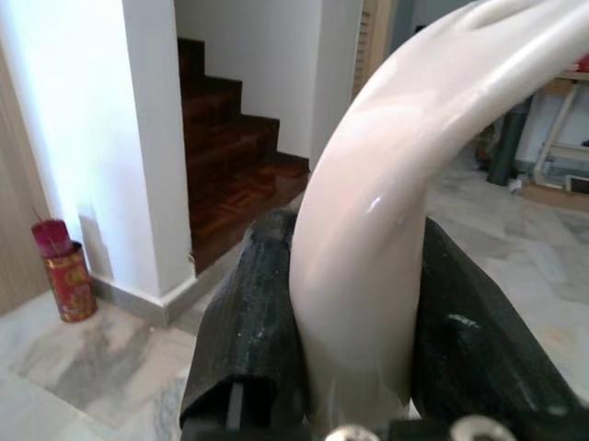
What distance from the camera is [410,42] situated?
7.3 centimetres

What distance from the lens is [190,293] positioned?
1.11 meters

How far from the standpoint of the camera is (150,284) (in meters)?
1.03

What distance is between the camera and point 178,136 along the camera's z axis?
933 millimetres

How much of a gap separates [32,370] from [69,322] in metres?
0.16

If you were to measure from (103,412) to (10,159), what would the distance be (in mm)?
700

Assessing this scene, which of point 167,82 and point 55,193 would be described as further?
point 55,193

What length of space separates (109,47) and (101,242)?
0.54 meters

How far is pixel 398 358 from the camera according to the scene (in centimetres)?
6.1

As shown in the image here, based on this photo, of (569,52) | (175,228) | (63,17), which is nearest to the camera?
(569,52)

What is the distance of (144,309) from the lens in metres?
1.06

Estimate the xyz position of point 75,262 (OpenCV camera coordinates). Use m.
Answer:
(-0.593, 0.125, 0.992)

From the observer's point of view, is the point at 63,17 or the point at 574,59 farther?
the point at 63,17

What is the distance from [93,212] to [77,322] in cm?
32.4

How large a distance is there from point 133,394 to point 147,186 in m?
0.50

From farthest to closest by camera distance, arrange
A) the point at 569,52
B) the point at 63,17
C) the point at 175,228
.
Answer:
the point at 175,228
the point at 63,17
the point at 569,52

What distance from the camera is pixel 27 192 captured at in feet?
3.41

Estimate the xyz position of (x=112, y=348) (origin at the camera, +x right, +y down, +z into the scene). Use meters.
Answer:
(-0.489, 0.356, 0.984)

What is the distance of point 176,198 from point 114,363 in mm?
451

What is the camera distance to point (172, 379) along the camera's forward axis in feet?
3.01

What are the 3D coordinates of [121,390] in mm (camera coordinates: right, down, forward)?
(-418, 421, 886)

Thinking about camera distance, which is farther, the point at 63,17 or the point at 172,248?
the point at 172,248

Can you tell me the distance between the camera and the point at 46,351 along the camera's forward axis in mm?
961
